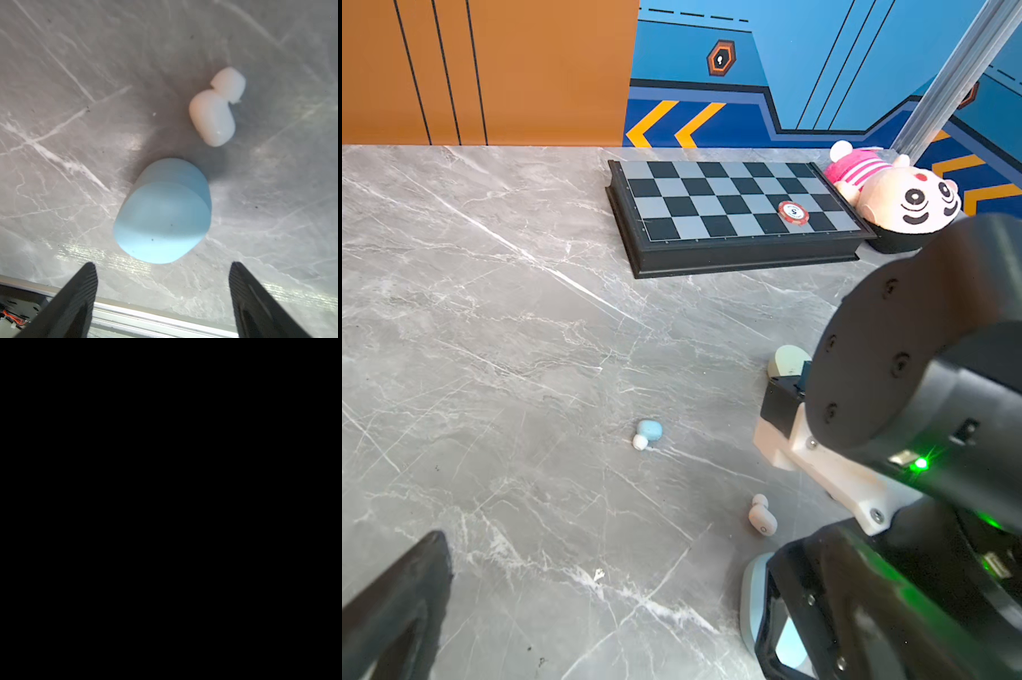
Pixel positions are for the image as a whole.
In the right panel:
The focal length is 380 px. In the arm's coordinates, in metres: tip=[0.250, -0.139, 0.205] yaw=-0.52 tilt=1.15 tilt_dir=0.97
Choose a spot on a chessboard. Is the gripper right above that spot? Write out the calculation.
Chessboard: pixel (719, 206)
Spot straight below the gripper: (578, 619)
Error right in the picture ~ 0.134 m
Error up in the picture ~ 0.386 m
Picture right, in the arm's axes = (cos(yaw), sin(yaw)) = (cos(-0.52), sin(-0.52)) = (0.868, -0.497)
Picture up, in the arm's axes = (-sin(yaw), cos(yaw)) = (0.497, 0.868)
Move = error right * picture right + error up * picture up = 0.134 * (0.868, -0.497) + 0.386 * (0.497, 0.868) = (0.308, 0.268) m
Goal = tip + move = (0.250, -0.139) + (0.308, 0.268) = (0.558, 0.129) m
Length of the move = sqrt(0.308**2 + 0.268**2) = 0.408 m
Lined up (within 0.02 m)? 0.408 >= 0.02, so no
